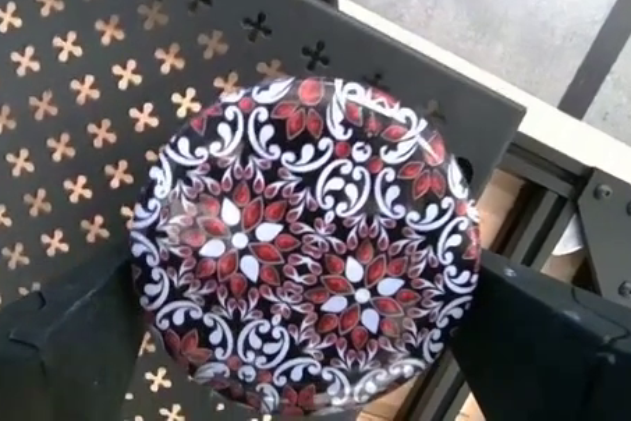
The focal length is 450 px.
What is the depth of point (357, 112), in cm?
7.5
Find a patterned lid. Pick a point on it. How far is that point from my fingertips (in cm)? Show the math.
Where the fingertips would meet: pixel (298, 249), depth: about 10.9 cm
Patterned lid: pixel (305, 243), depth: about 7.5 cm
Forward = object depth - fingertip depth = 7.5 - 10.9 = -3.4 cm
Right of the fingertips: about -0.2 cm
Down from the fingertips: about -0.7 cm
Total distance = sqrt(forward^2 + right^2 + down^2) = sqrt((-3.4)^2 + (-0.2)^2 + (-0.7)^2) = 3.5 cm
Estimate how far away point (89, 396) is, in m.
0.07
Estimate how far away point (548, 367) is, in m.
0.07
